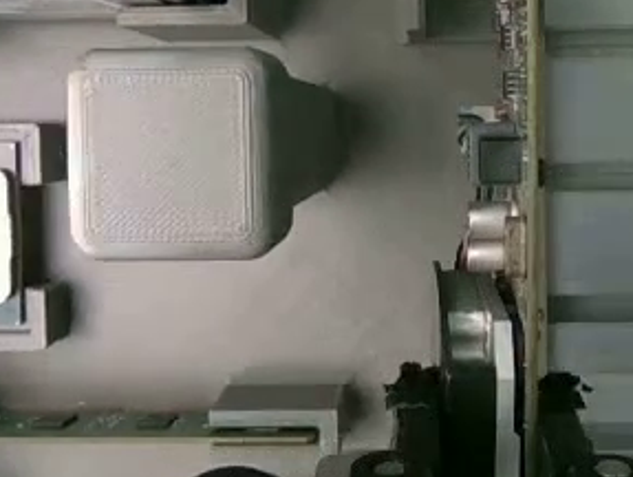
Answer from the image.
Q: Can you tell how far pixel (186, 32) is from the camera?
A: 0.229 meters
Q: How far into the scene is pixel (192, 376), counting from the camera?
A: 0.272 meters
Q: Estimate the distance from the camera to pixel (585, 372).
A: 0.260 meters
Q: delta depth pixel (7, 347) vs pixel (279, 237)?
A: 0.141 meters
Q: Please tell me the depth of pixel (294, 54) as seen from the camera.
A: 0.254 meters
Q: Length of the straight line joining pixel (186, 32) and pixel (279, 237)?
A: 0.121 meters
Q: Report the depth value at pixel (177, 27).
A: 0.221 meters
